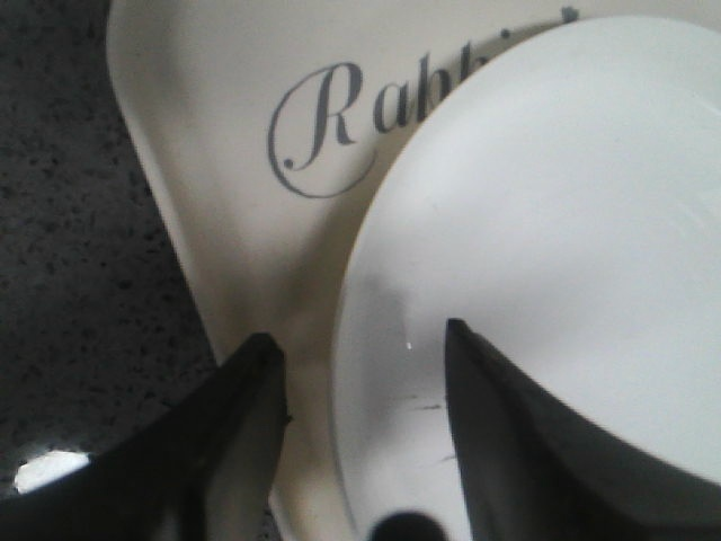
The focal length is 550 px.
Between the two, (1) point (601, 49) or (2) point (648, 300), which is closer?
(1) point (601, 49)

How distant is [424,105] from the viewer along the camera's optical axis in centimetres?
14.8

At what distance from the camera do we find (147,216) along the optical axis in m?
0.132

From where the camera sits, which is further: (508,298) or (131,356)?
(508,298)

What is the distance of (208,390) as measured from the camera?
94 mm

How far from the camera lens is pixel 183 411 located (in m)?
0.087

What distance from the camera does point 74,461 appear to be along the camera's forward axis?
0.415ft

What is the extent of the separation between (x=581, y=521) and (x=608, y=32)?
4.90 inches

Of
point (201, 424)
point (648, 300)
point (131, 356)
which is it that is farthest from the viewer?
point (648, 300)

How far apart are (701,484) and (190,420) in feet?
0.225

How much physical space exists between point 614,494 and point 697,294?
5.46 inches

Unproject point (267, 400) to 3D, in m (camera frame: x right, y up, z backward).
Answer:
(-0.018, -0.030, -0.107)

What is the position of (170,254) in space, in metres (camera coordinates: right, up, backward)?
(-0.046, -0.002, -0.133)

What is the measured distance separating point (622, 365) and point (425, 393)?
2.54 inches

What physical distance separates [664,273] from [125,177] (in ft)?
0.517

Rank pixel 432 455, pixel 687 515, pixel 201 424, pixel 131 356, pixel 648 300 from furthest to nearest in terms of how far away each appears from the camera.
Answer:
1. pixel 648 300
2. pixel 432 455
3. pixel 131 356
4. pixel 201 424
5. pixel 687 515

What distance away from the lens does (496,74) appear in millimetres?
137

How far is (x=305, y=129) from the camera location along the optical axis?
141 mm

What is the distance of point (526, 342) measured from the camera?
160mm

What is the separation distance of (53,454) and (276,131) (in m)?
0.091

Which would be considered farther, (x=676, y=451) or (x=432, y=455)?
(x=676, y=451)

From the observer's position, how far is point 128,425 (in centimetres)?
13.0

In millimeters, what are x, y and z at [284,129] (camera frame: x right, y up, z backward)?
(-19, 29, -140)
